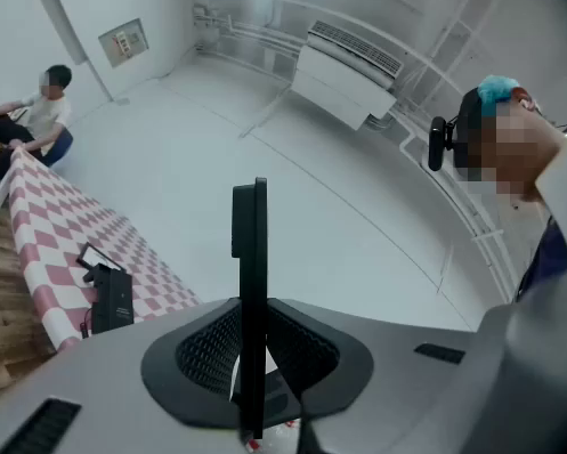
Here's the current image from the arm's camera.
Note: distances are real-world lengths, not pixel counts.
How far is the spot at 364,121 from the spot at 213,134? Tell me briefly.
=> Just about 155 centimetres.
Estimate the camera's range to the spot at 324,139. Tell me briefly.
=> Estimated at 165 centimetres.
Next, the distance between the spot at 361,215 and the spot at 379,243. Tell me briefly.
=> Around 29 centimetres, point to point.
